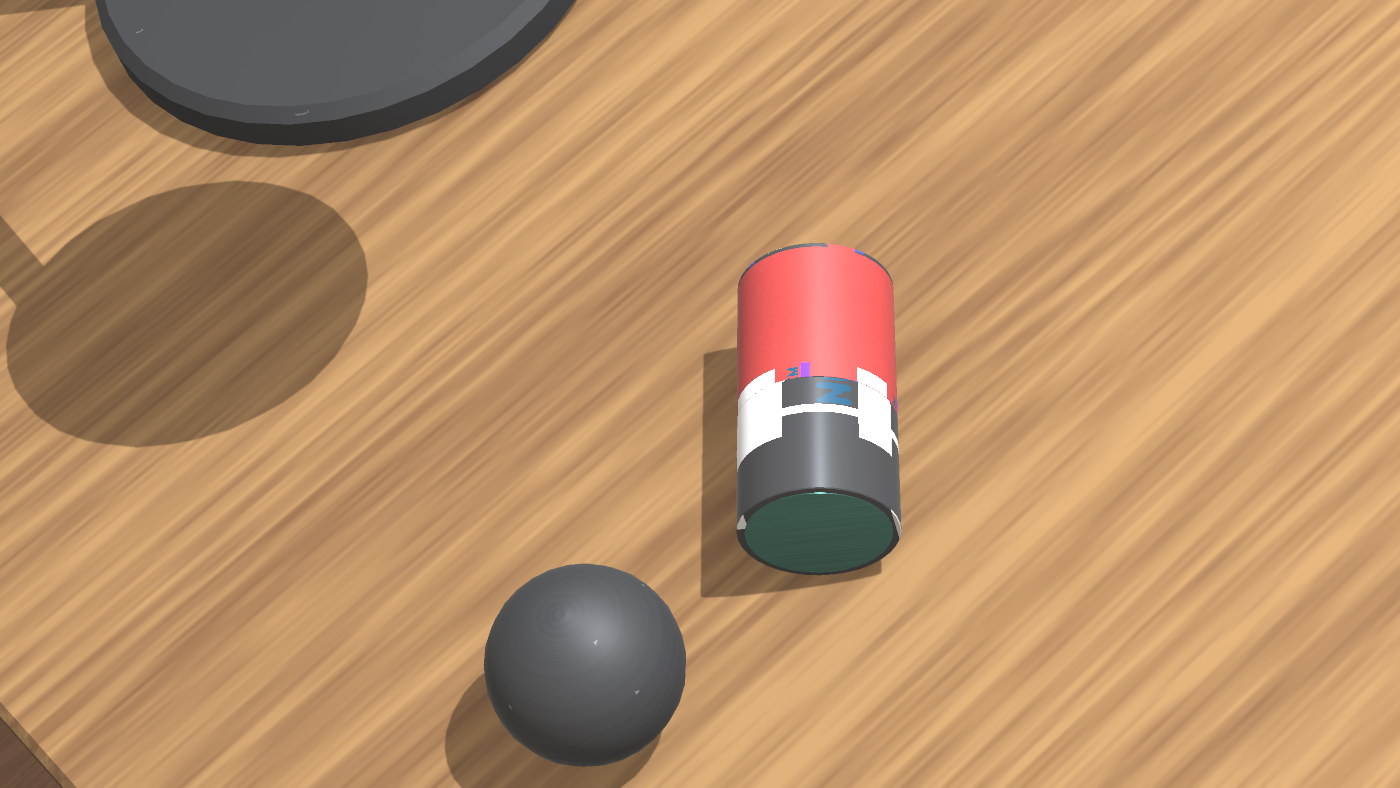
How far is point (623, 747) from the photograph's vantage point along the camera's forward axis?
1.912 ft

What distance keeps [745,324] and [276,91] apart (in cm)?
14.9

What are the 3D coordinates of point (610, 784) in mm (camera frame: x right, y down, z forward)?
(-18, 78, 600)

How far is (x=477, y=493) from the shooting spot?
0.647m

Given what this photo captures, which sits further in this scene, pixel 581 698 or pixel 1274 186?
pixel 1274 186

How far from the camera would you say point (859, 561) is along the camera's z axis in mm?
612

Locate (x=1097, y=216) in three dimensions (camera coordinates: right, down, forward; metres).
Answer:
(0.086, -0.038, 0.653)

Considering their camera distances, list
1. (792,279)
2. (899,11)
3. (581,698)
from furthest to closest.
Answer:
1. (899,11)
2. (792,279)
3. (581,698)

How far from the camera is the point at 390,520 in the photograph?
2.126 feet

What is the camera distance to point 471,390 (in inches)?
26.12

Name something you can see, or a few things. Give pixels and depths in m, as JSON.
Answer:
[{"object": "ball", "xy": [585, 665], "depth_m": 0.573}]

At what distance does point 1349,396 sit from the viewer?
61.4 cm

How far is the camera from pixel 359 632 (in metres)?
0.633

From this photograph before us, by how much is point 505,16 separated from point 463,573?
0.144 m

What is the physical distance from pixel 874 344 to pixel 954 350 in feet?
0.106

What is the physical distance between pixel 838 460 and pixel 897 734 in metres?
0.055

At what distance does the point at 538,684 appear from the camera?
57.5cm

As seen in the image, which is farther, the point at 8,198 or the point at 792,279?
the point at 8,198
